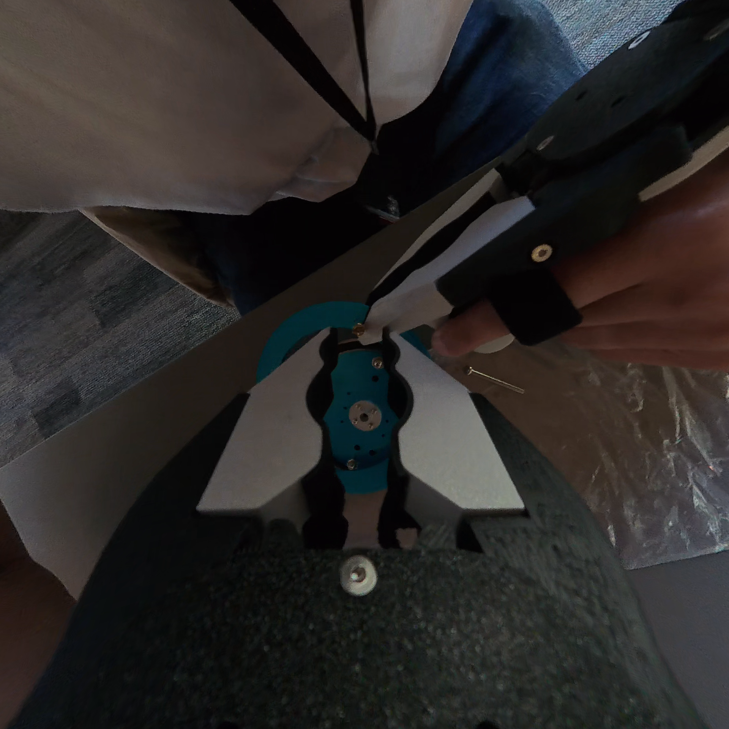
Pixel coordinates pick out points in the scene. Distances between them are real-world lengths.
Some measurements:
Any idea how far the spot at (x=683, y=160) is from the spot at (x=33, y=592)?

About 26.6 cm, straight-line.

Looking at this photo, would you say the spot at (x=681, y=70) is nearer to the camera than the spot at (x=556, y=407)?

yes

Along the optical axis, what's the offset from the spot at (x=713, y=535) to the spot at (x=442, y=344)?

That's about -3.3 cm.

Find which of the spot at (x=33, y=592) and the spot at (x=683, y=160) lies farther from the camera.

I think the spot at (x=33, y=592).

